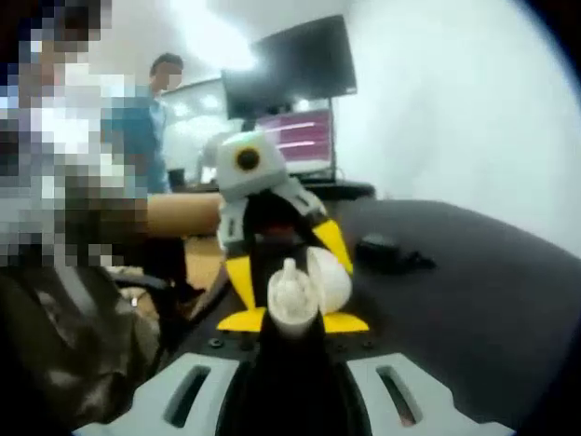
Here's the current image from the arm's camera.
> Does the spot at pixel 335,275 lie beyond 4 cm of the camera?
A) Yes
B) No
A
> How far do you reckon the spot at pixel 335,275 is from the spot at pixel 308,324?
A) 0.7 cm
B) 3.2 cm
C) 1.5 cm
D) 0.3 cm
B
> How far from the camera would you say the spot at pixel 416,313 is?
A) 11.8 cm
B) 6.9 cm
A
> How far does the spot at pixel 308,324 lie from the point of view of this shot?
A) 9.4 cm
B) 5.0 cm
A
